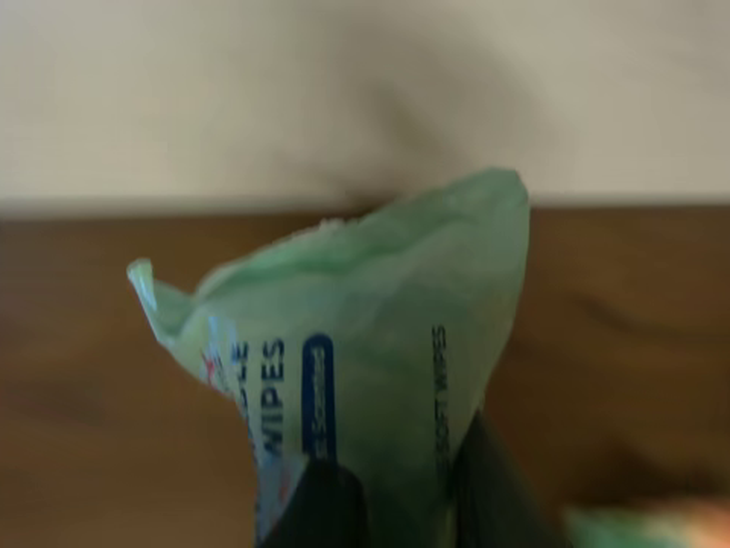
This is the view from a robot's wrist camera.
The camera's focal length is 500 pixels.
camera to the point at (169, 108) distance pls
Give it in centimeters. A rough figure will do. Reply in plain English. Roughly 23 cm from the viewpoint.
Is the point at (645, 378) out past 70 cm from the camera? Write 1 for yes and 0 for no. 0
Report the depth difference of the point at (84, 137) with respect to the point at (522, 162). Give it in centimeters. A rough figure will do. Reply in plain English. Around -6 cm, I think.
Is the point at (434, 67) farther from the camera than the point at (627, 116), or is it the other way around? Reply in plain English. The point at (627, 116), it's more distant.
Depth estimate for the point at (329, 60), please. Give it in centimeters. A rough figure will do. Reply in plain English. About 22 cm from the camera.
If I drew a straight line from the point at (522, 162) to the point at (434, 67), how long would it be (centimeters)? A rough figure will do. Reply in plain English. It comes to 9 cm.
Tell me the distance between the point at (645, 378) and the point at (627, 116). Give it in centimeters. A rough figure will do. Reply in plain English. ~16 cm
